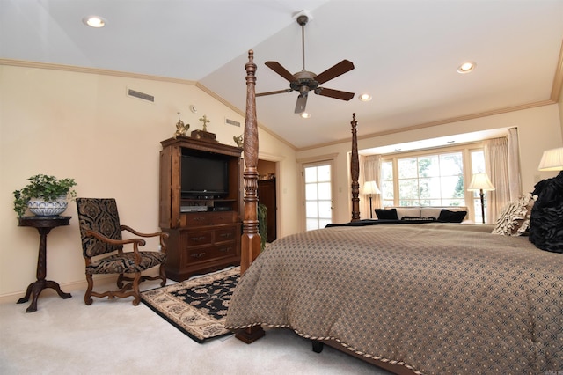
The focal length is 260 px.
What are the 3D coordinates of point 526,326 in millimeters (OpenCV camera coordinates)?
(937, 530, 1000)

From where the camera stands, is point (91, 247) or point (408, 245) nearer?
point (408, 245)

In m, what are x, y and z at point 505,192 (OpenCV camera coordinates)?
(3.80, 0.08, 4.44)

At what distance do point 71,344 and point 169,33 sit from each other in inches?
117

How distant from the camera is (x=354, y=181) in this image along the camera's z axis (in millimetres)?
3562

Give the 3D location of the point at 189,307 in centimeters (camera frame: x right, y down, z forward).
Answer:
(-88, 115, 250)

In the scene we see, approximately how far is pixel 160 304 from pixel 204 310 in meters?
0.51

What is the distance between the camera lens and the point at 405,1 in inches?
100

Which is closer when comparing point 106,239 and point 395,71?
point 106,239

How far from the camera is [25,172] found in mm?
2844

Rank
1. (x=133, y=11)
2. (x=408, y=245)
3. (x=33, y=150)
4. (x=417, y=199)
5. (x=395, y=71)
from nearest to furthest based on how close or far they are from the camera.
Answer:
1. (x=408, y=245)
2. (x=133, y=11)
3. (x=33, y=150)
4. (x=395, y=71)
5. (x=417, y=199)

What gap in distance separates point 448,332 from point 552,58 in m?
3.68

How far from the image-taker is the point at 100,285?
3.25 m

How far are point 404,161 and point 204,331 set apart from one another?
17.3 ft

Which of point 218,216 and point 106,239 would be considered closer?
point 106,239

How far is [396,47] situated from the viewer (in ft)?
10.3

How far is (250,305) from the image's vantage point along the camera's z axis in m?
1.71

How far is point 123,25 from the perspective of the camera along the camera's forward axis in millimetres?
2598

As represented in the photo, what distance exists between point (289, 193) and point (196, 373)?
15.9 feet

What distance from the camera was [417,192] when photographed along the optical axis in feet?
18.2

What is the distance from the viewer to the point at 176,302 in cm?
264

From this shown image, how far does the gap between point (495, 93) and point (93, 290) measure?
585 cm

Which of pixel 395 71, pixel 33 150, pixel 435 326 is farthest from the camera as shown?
pixel 395 71
